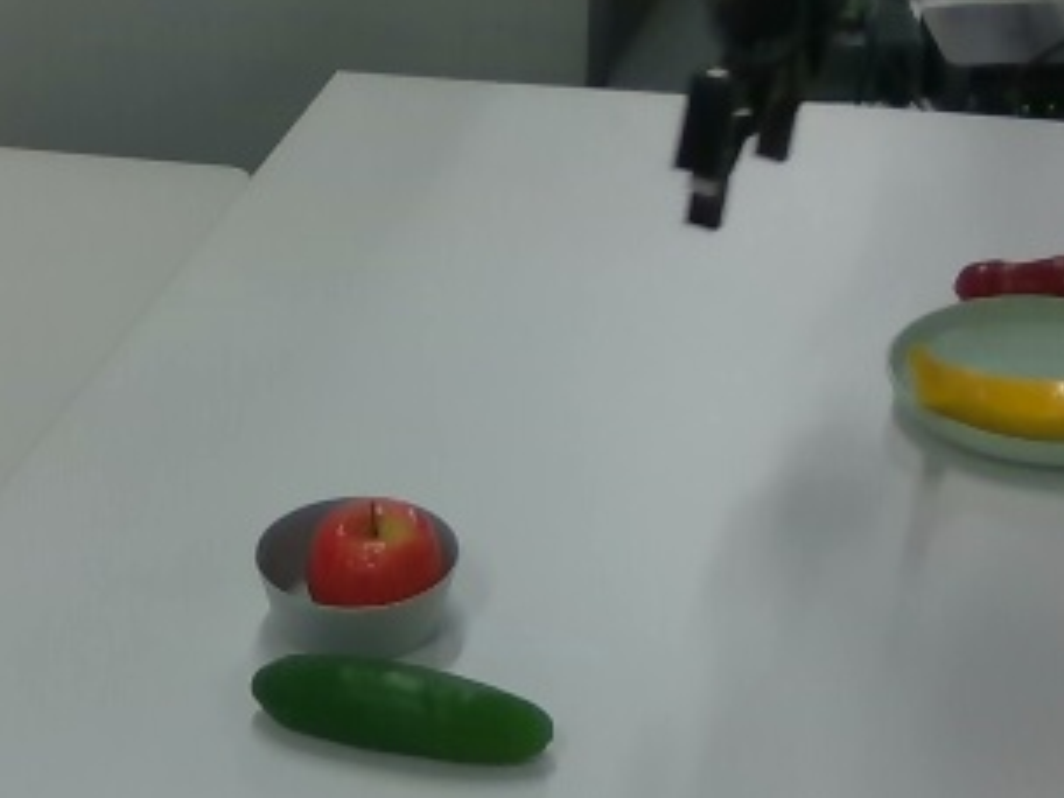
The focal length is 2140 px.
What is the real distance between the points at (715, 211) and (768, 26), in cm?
11.2
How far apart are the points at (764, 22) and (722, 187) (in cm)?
9.7
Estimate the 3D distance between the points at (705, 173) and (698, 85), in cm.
4.9
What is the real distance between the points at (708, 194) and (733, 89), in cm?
7.4
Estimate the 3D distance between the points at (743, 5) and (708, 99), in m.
0.053
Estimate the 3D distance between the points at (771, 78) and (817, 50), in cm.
8.3
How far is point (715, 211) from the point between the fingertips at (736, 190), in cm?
5.1
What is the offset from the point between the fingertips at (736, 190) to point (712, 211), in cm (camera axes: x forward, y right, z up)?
-4.5, -2.5, -2.2
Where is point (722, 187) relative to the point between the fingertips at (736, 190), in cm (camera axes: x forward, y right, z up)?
-5.3, -2.1, -0.9
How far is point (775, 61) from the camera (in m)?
1.204
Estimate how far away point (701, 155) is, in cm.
120.0
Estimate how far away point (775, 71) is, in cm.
119.5
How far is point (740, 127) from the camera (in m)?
1.203
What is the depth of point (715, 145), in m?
1.182
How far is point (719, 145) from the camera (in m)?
1.181
